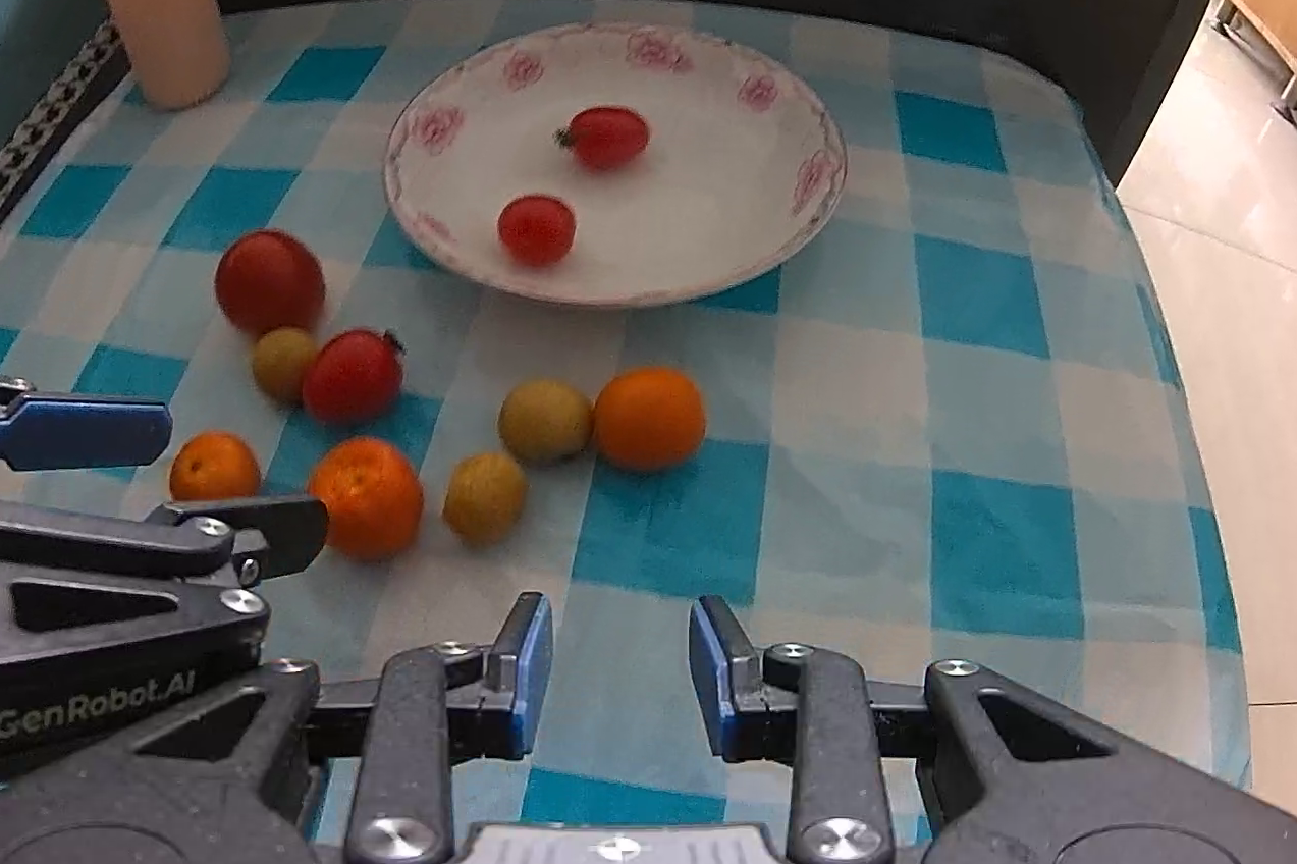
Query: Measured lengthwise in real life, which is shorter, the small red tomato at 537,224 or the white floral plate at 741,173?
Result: The small red tomato
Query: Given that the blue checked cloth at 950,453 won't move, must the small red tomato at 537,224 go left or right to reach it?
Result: Right
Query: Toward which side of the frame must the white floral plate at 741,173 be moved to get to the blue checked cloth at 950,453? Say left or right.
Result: Right
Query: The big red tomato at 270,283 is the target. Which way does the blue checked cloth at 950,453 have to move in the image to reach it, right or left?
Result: Left
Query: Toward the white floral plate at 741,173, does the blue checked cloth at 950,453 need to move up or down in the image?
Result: Up
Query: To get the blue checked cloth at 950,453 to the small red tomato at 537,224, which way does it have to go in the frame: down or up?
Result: Up
